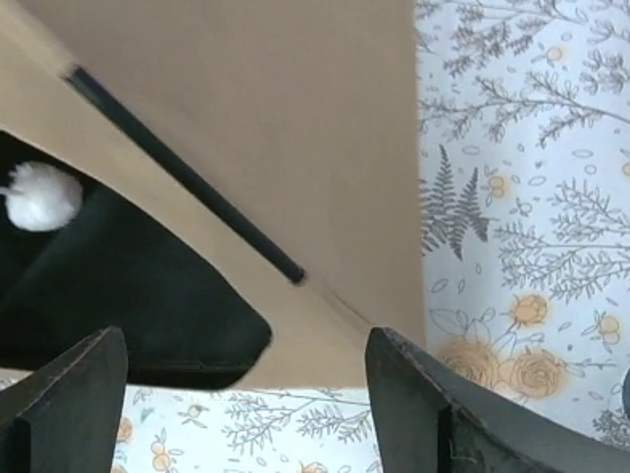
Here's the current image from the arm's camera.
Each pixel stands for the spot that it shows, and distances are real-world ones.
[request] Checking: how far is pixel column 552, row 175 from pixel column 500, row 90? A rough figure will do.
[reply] 66mm
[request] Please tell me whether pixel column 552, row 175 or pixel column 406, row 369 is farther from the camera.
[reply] pixel column 552, row 175
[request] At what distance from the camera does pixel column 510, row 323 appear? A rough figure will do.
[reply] 401mm
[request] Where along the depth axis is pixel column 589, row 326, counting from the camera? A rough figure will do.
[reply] 394mm
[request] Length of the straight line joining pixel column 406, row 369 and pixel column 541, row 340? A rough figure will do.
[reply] 308mm
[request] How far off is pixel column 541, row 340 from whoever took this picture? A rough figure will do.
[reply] 396mm
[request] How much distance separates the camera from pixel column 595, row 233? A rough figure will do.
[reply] 404mm
